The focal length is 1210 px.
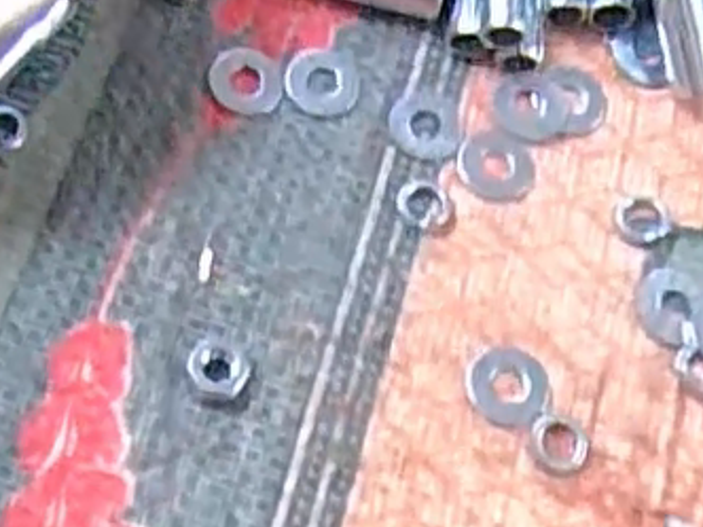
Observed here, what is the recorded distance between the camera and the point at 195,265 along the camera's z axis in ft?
0.914

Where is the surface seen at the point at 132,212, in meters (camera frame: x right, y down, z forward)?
(-0.051, -0.012, 0.280)

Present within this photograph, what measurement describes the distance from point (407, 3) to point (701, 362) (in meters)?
0.114

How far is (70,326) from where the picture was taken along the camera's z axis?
0.880 feet

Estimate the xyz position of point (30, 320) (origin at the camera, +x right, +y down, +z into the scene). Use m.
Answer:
(-0.071, 0.013, 0.266)

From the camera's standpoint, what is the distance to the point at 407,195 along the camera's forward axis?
0.293 meters

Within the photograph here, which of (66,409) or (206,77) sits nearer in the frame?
(66,409)

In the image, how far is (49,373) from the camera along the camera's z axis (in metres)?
0.263

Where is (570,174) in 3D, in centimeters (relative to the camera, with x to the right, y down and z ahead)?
(5.4, -2.2, 30.2)

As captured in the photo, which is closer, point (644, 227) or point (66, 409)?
point (66, 409)

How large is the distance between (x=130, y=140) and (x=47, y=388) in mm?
63

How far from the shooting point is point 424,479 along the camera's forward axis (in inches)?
10.47

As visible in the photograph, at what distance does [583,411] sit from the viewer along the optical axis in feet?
0.915

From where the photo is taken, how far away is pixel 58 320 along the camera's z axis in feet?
0.879

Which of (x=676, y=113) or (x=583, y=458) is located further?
(x=676, y=113)

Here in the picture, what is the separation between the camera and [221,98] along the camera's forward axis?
29.5 centimetres

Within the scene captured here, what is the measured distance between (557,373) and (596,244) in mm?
35

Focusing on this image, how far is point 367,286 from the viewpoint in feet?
0.929

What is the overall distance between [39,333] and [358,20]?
11.4 cm

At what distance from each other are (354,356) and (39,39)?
0.106 m

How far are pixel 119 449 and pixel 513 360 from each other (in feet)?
0.300
